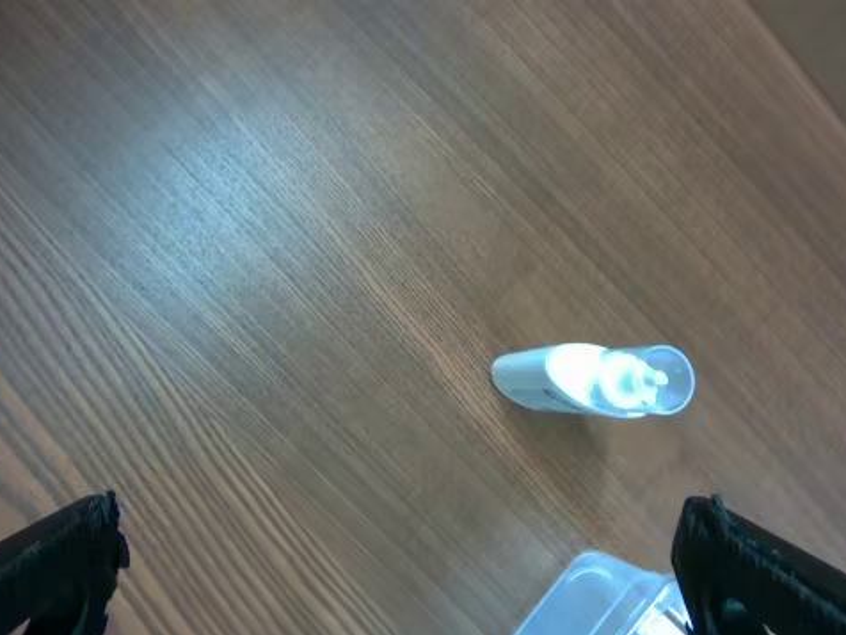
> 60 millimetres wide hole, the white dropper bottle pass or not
yes
